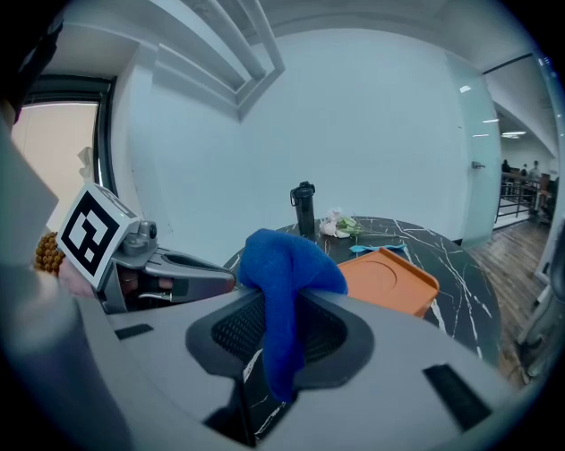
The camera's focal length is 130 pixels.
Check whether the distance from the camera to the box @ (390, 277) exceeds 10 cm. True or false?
true

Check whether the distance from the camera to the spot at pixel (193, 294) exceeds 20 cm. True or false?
false

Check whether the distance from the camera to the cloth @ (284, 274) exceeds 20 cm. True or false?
false

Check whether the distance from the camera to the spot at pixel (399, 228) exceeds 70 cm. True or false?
false

